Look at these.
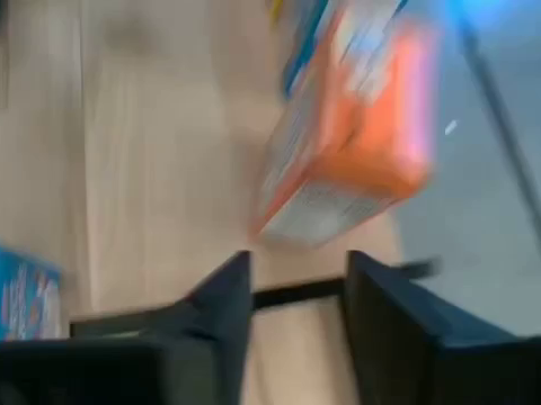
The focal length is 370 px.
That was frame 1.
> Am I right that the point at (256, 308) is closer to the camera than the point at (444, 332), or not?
No
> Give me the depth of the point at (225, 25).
The point at (225, 25) sits 275 millimetres from the camera.
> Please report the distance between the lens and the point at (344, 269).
Along the camera's viewing axis, the point at (344, 269) is 236 millimetres out.
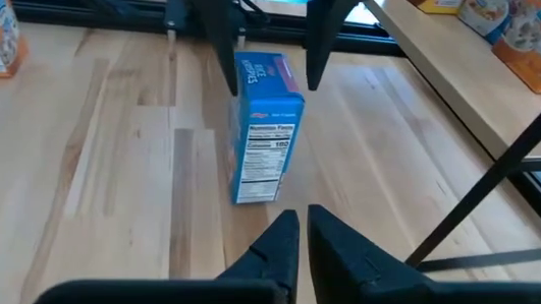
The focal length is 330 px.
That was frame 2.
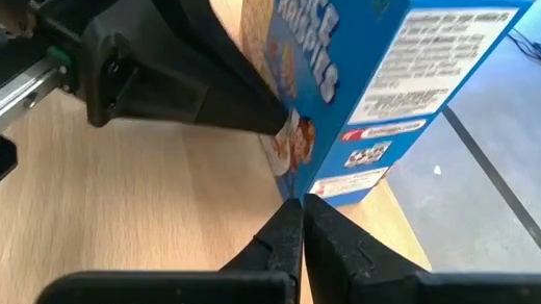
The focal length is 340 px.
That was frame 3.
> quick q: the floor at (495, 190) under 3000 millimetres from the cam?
Yes
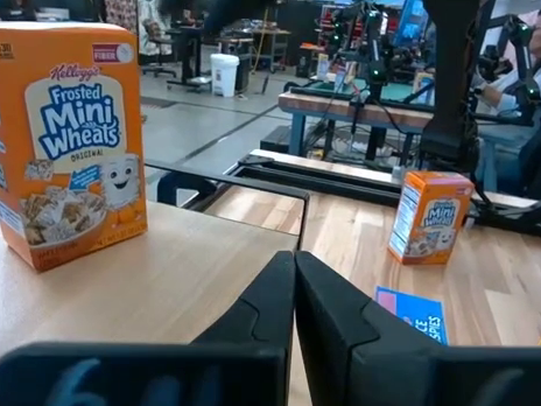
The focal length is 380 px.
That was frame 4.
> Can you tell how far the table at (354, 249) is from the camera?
From the lens, the table at (354, 249) is about 552 millimetres away.
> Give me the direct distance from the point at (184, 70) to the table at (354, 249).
The distance of the point at (184, 70) from the table at (354, 249) is about 6122 millimetres.
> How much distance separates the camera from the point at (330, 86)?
Measured from the camera, the point at (330, 86) is 2044 millimetres away.
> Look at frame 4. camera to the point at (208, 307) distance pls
The point at (208, 307) is at a depth of 192 millimetres.
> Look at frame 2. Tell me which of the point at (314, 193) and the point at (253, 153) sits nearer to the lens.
Of the two, the point at (314, 193) and the point at (253, 153), the one nearest the camera is the point at (253, 153).
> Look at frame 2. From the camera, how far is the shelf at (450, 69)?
The picture puts the shelf at (450, 69) at a depth of 262 millimetres.
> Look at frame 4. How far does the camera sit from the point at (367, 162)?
The camera sees the point at (367, 162) at a depth of 2911 millimetres.
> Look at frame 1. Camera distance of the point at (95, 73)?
In camera coordinates, the point at (95, 73) has a depth of 242 millimetres.
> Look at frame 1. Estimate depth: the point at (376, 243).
The camera's distance to the point at (376, 243) comes out to 247 millimetres.
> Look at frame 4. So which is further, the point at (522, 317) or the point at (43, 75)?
Comparing how far the point at (522, 317) and the point at (43, 75) are from the camera, the farther is the point at (522, 317).
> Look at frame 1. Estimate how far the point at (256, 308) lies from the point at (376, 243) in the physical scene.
The straight-line distance between the point at (376, 243) and the point at (256, 308) is 92 millimetres.
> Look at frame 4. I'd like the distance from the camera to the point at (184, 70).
The point at (184, 70) appears at a camera distance of 6062 millimetres.
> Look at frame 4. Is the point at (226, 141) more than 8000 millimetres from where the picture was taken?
No
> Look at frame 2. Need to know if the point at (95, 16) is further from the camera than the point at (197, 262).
Yes
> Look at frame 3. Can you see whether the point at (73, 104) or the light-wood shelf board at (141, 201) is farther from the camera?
Between the point at (73, 104) and the light-wood shelf board at (141, 201), the greater distance from the camera belongs to the point at (73, 104).
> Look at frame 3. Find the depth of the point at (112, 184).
From the look of it, the point at (112, 184) is 163 millimetres from the camera.
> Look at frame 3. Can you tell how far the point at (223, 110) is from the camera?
The depth at the point at (223, 110) is 143 millimetres.
